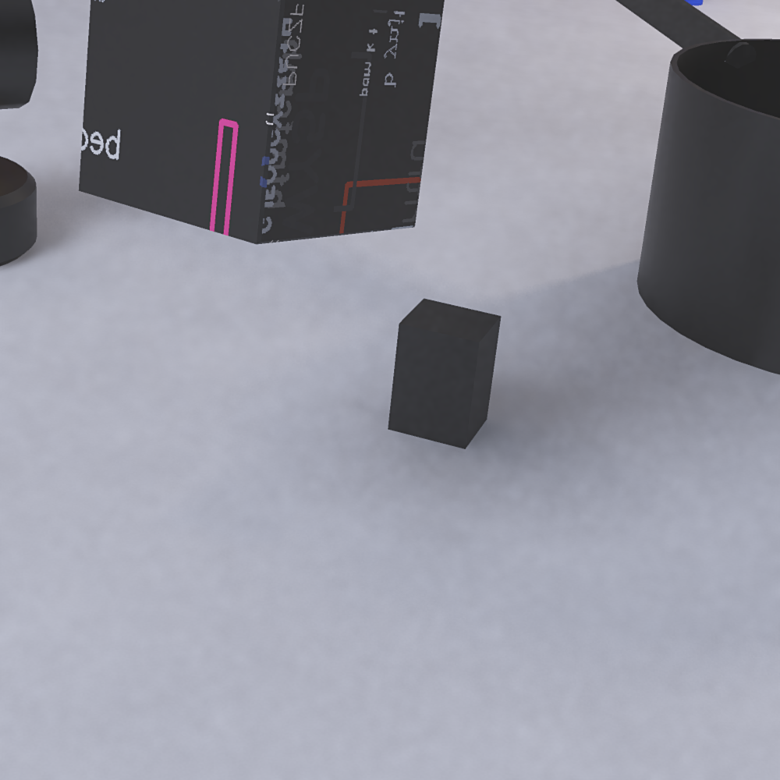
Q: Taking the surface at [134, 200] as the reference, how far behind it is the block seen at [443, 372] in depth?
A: approx. 16.8 cm
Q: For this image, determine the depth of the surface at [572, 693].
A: approx. 44.9 cm
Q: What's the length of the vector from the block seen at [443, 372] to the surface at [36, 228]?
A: approx. 26.0 cm
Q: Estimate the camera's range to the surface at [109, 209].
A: approx. 79.0 cm
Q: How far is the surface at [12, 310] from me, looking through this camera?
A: approx. 66.2 cm
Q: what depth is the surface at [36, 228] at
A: approx. 72.9 cm
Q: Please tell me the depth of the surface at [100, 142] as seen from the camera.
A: approx. 41.1 cm
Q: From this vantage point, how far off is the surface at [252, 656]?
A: approx. 45.1 cm
